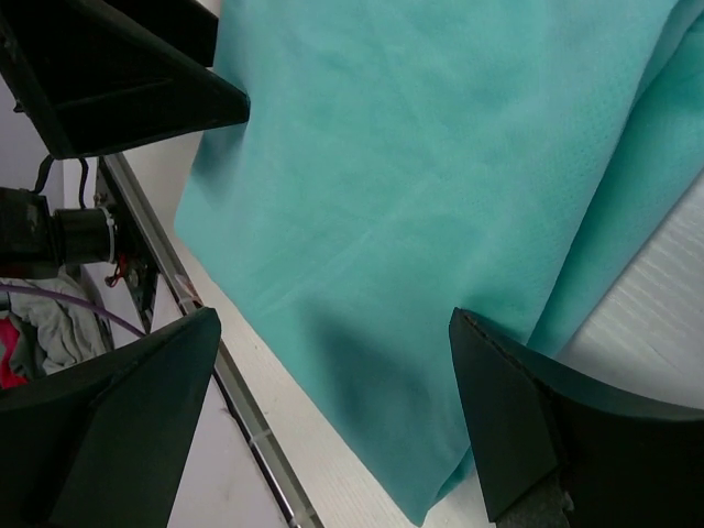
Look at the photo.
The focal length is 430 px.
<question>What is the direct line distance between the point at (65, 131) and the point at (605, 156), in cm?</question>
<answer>Roughly 20.2 cm in a straight line.</answer>
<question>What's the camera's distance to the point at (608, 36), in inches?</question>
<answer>Estimated at 4.0 in.</answer>
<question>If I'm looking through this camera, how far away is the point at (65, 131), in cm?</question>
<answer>Somewhere near 18.1 cm.</answer>
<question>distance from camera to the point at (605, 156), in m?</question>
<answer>The depth is 0.108 m.</answer>
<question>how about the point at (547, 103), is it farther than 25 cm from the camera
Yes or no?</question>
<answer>no</answer>
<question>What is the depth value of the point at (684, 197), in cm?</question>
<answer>Roughly 11.6 cm.</answer>
